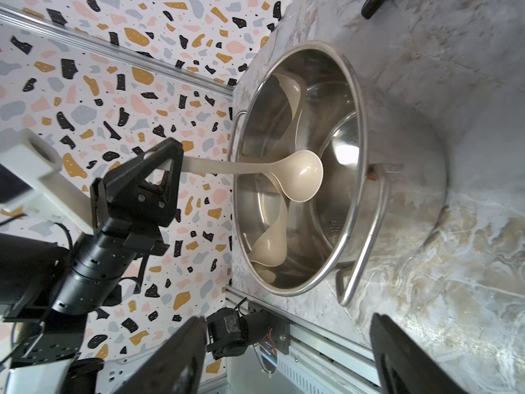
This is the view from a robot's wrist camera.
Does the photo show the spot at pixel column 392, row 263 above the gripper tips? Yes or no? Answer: yes
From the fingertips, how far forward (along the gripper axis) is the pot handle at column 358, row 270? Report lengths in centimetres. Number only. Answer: 4.8
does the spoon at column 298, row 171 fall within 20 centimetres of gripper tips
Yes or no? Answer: no
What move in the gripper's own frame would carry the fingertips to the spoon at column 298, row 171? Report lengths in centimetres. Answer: right: 1.0, down: 3.8, forward: 28.3
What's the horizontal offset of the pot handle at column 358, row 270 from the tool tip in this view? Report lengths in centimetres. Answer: right: 4.3
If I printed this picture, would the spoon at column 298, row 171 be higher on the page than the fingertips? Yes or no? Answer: yes
